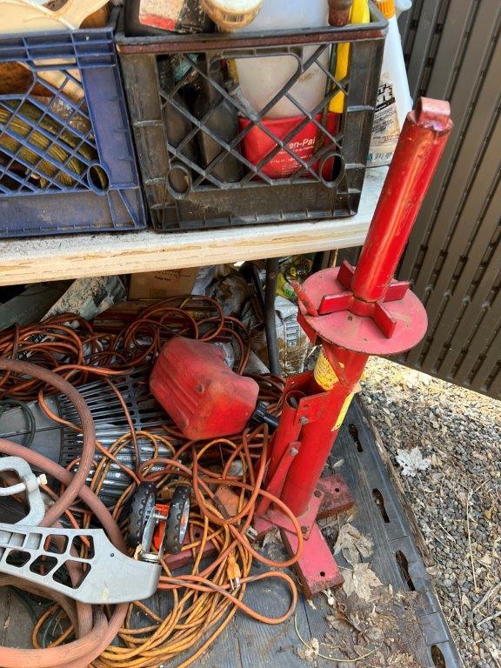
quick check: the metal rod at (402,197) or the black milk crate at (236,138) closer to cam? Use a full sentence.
Of the metal rod at (402,197) and the black milk crate at (236,138), the shallower in depth is the metal rod.
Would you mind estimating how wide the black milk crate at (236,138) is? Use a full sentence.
In reality, the black milk crate at (236,138) is 310 millimetres wide.
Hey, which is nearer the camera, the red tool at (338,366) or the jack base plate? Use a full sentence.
For the red tool at (338,366) versus the jack base plate, closer to the camera is the red tool.
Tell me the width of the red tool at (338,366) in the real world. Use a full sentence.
The width across the red tool at (338,366) works out to 265 millimetres.
